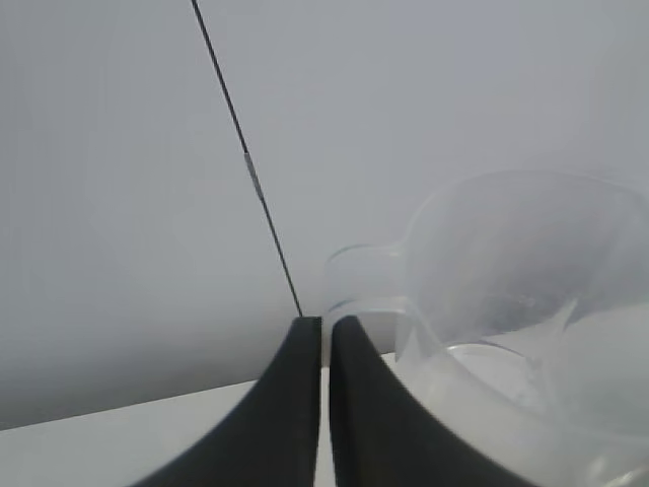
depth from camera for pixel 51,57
~15.0 inches

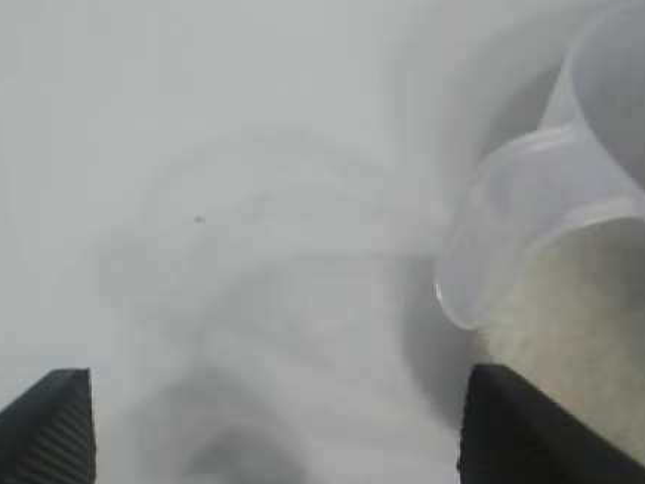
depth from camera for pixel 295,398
~6.6 inches

